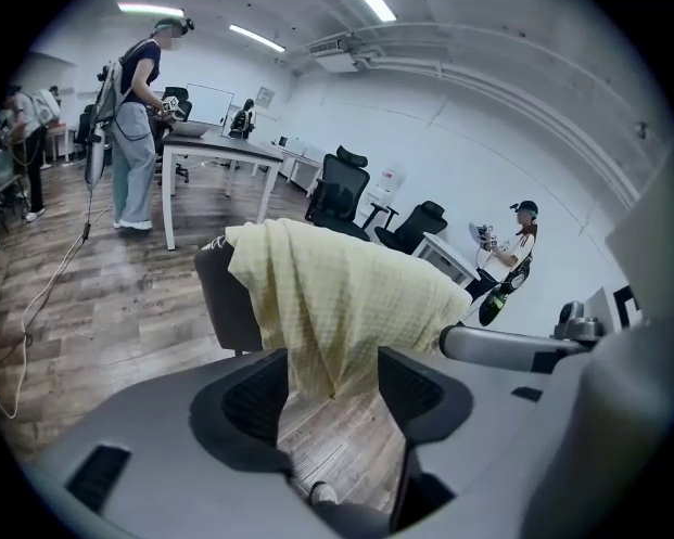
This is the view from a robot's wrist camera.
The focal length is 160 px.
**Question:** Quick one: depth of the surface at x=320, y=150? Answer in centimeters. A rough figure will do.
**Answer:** That's 260 centimeters.

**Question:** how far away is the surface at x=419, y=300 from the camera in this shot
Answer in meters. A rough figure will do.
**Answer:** Roughly 0.14 meters from the viewpoint.

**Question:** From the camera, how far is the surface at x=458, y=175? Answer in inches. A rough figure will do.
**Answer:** I'd estimate 64 inches.

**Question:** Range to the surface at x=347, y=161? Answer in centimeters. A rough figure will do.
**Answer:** I'd estimate 146 centimeters.

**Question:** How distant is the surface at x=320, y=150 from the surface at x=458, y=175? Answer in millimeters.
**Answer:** Estimated: 2293 millimeters.

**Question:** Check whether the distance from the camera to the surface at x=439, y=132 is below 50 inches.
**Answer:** No.

